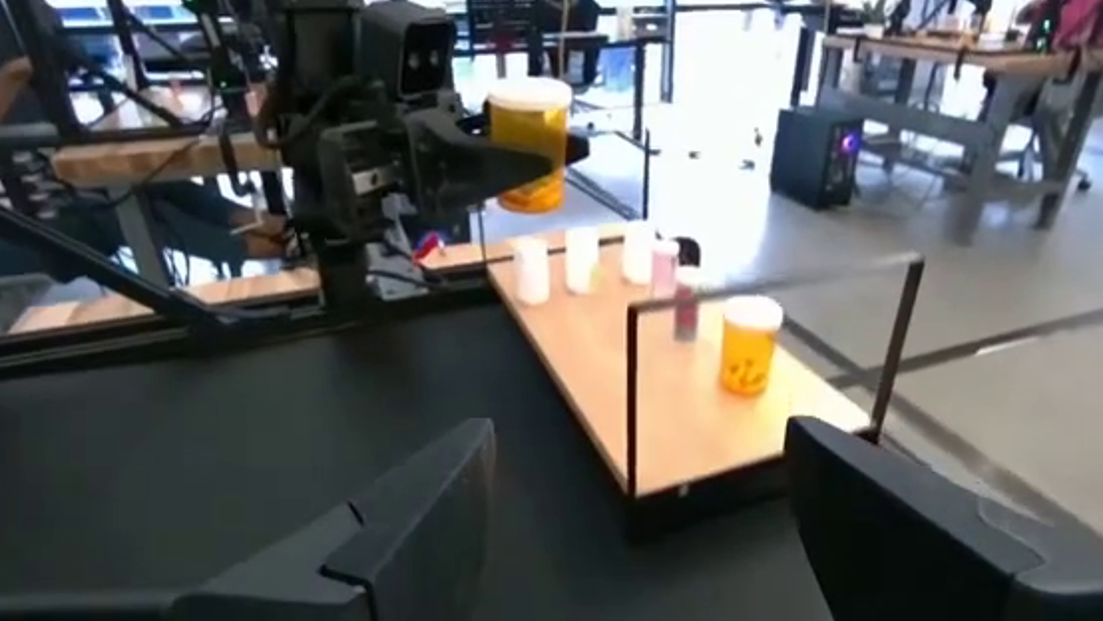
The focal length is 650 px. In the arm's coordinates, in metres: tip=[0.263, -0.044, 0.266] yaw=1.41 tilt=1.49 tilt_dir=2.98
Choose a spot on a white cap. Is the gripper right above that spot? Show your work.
White cap: pixel (520, 94)
Where the gripper would land: below the image
Gap right in the image ≈ -0.054 m
Gap up in the image ≈ 0.323 m
Image right, in the arm's axes = (cos(yaw), sin(yaw)) = (cos(1.41), sin(1.41)) = (0.160, 0.987)
Image up, in the arm's axes = (-sin(yaw), cos(yaw)) = (-0.987, 0.160)
Move = gap right × image right + gap up × image up = -0.054 × (0.160, 0.987) + 0.323 × (-0.987, 0.160) = (-0.327, -0.002) m
Target = tip + move = (0.263, -0.044) + (-0.327, -0.002) = (-0.064, -0.046) m
Length of the move = √((-0.327)² + (-0.002)²) = 0.327 m
Lined up (within 0.02 m)? 0.327 ≥ 0.02, so no
